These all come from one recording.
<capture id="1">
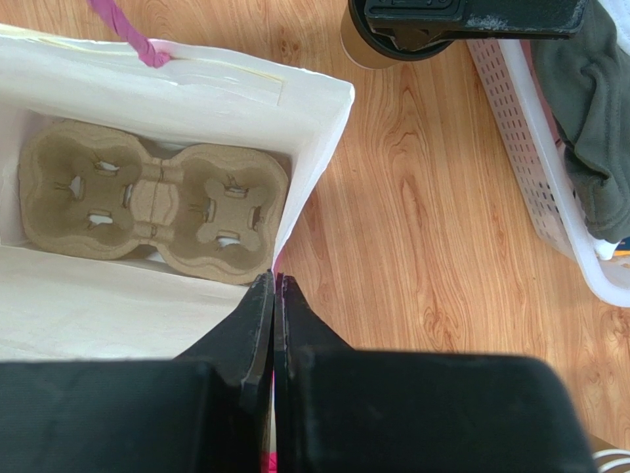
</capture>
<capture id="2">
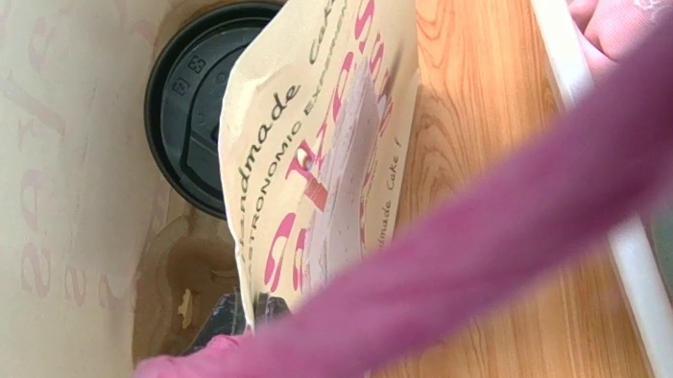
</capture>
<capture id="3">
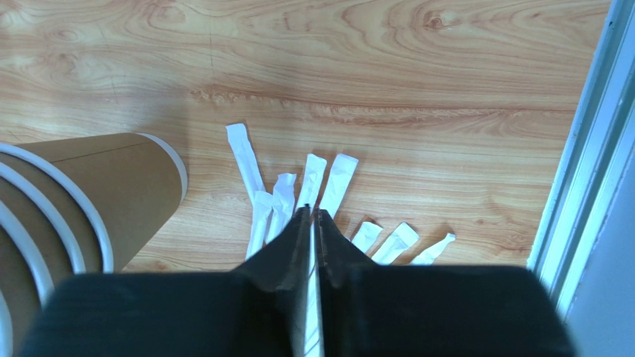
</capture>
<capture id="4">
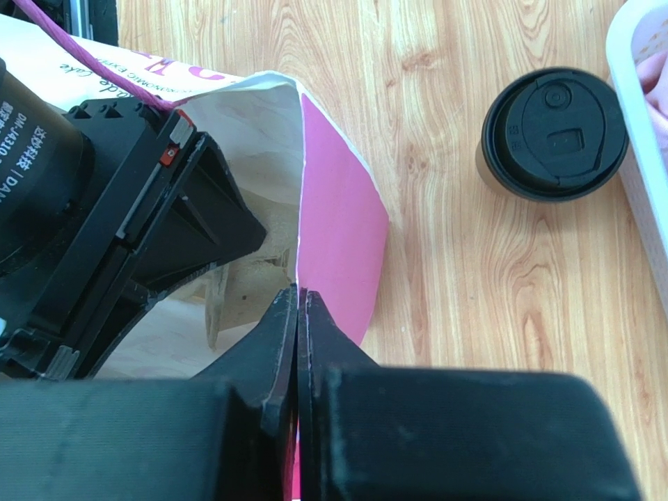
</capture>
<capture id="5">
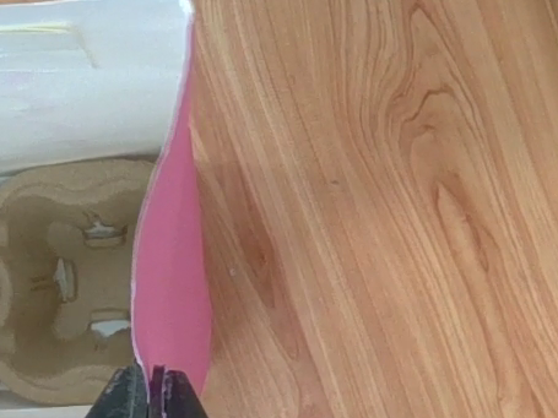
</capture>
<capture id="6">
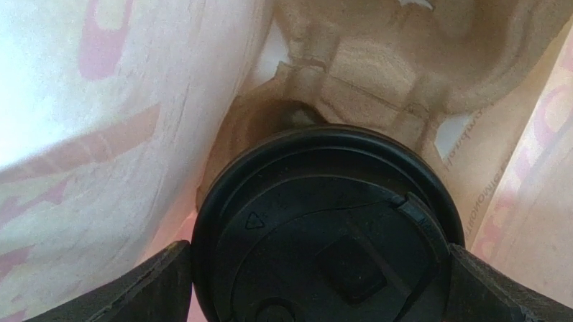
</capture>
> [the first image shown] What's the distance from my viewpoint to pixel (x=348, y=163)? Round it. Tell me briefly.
Looks like 0.40 metres.
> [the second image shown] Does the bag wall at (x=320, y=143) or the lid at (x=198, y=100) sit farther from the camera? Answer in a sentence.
My answer is the lid.
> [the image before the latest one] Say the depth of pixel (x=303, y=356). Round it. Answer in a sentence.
It's 0.39 metres away.
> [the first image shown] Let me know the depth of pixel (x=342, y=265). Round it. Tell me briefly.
Approximately 0.41 metres.
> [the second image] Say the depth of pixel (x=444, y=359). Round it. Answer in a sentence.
I'd estimate 0.35 metres.
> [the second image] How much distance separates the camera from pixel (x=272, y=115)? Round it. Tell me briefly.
Around 0.12 metres.
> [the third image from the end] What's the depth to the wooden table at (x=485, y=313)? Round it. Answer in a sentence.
It's 0.40 metres away.
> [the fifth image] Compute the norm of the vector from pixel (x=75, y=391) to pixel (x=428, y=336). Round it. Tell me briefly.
Roughly 0.17 metres in a straight line.
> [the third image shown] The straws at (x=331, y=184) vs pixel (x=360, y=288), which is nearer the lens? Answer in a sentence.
Pixel (x=360, y=288) is nearer the lens.
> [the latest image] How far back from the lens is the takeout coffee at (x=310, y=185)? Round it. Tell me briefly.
Around 0.13 metres.
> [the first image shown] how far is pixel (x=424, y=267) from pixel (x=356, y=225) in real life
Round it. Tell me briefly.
About 0.08 metres, straight-line.
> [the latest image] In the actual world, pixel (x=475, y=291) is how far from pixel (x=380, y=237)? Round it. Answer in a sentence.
I'd say 0.03 metres.
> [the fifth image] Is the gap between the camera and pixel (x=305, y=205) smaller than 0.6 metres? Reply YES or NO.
YES
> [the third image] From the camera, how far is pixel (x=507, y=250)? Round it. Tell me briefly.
Somewhere near 0.21 metres.
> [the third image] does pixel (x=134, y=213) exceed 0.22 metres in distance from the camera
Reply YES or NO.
NO
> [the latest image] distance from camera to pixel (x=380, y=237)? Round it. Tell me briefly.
About 0.13 metres.
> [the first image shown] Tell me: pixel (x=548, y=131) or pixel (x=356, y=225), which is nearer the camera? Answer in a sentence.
I'd say pixel (x=548, y=131).
